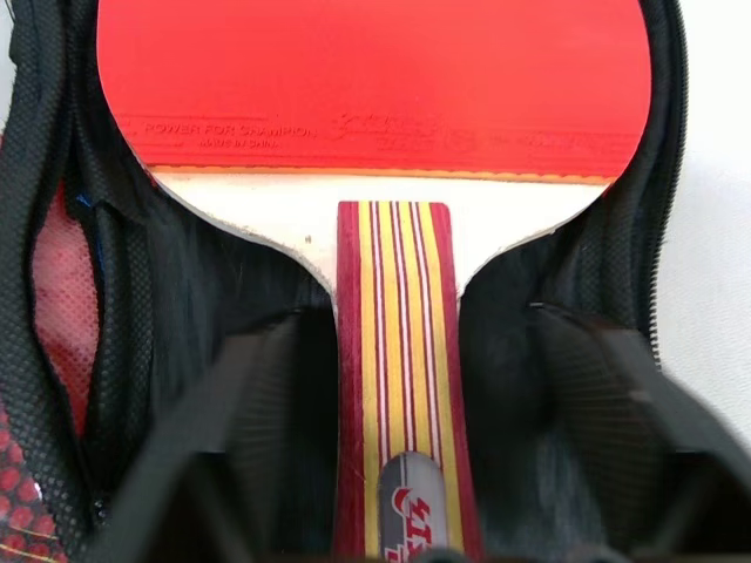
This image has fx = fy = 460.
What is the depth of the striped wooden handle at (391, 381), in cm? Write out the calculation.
True size ≈ 2.3 cm
Endpoints: (340, 381), (459, 381)
Size in pixels = 459 − 340 = 119 px
Distance from the camera = focal length × true size / size in pixels = 460 × 2.3 / 119 = 8.9 cm
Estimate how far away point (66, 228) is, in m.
0.11
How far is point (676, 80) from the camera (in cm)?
14.0
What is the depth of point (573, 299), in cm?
12.0
